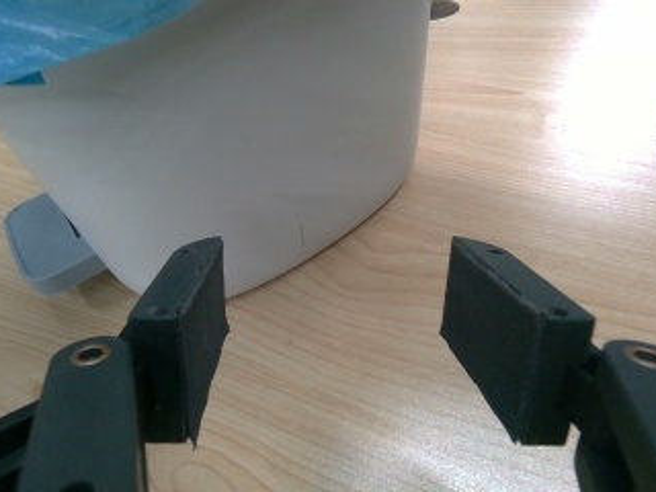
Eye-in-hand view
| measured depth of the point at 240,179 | 6 inches |
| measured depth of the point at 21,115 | 5 inches |
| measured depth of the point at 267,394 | 7 inches |
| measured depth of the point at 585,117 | 10 inches |
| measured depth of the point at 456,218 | 9 inches |
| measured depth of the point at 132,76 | 5 inches |
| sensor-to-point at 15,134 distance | 5 inches |
